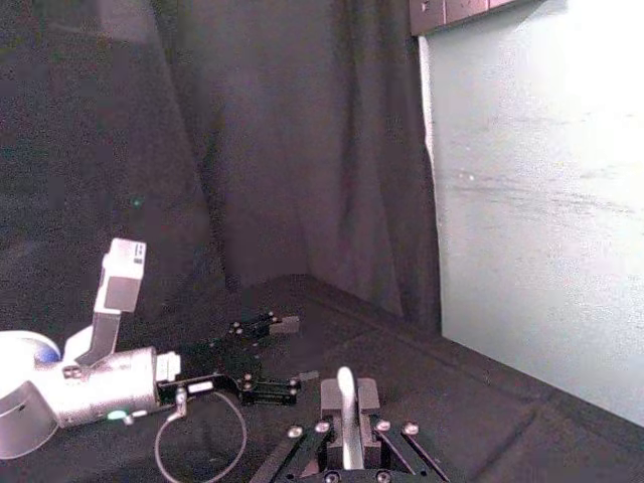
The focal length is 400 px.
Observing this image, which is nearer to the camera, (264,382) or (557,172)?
(264,382)

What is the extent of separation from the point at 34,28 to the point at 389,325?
2.382ft

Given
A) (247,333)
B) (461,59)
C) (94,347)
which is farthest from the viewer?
(461,59)

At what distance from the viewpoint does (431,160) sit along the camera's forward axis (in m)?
0.880

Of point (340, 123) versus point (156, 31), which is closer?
point (156, 31)

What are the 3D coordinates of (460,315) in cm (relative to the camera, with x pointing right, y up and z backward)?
(33.2, -17.6, -94.4)

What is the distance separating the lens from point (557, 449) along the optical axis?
38.3cm

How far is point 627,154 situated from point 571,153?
0.079m

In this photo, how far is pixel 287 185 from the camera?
0.858m

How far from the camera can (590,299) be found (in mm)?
691

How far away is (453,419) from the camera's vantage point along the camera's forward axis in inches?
17.22

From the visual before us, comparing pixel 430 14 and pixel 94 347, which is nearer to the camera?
pixel 94 347

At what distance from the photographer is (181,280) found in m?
0.811

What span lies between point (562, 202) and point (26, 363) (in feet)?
2.554

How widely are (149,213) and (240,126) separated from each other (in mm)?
246

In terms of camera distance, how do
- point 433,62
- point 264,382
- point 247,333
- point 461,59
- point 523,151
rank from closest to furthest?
1. point 264,382
2. point 247,333
3. point 523,151
4. point 461,59
5. point 433,62

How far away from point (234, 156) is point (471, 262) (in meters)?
0.558

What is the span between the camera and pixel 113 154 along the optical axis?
0.695 meters

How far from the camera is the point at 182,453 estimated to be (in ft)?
1.461

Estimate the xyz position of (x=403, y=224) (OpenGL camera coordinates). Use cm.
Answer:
(18.8, 3.9, -91.3)

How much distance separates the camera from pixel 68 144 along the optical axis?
662 mm

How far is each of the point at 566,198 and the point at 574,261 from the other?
11.3cm

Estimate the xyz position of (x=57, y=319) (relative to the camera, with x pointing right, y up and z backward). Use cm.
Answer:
(-48.8, -14.4, -72.6)
